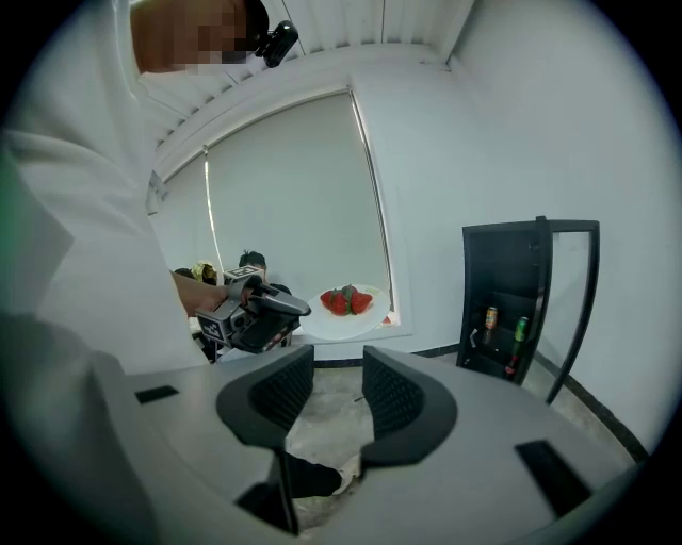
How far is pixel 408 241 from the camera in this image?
1.04m

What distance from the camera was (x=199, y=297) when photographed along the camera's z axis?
0.22m

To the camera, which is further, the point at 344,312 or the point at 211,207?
the point at 211,207

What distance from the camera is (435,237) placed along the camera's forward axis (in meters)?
1.00

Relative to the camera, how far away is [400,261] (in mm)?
1080

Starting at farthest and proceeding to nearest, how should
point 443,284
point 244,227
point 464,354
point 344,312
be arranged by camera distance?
point 244,227 → point 443,284 → point 464,354 → point 344,312

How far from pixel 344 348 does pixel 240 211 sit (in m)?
1.52

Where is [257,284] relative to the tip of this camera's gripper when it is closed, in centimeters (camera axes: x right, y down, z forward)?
(-14.3, -2.7, 16.3)

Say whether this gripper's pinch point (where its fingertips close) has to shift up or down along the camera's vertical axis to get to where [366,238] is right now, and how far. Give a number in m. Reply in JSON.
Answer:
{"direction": "up", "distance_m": 0.287}

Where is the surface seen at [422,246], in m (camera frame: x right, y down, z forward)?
(0.558, -0.164, 1.030)

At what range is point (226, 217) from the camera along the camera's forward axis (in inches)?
52.37

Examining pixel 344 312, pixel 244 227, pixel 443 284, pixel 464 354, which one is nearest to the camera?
pixel 344 312

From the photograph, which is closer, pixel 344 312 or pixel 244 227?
pixel 344 312

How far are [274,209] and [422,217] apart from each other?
1145 mm

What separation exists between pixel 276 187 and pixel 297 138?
452 millimetres

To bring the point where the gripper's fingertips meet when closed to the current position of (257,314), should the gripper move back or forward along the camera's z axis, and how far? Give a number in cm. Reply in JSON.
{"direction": "forward", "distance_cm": 14.2}

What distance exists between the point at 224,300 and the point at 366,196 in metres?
1.13

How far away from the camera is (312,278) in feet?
4.32

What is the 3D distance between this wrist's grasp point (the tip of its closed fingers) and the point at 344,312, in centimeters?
14.5

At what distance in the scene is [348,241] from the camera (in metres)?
1.21

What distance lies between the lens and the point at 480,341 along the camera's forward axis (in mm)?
708

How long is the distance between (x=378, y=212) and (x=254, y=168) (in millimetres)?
1155

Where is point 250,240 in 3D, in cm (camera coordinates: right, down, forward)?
(-81.4, -27.4, 133.5)

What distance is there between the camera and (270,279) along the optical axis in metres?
1.39

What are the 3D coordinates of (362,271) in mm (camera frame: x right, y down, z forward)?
(169, 13, 1239)

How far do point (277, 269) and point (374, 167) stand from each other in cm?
112.6

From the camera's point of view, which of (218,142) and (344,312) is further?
(218,142)
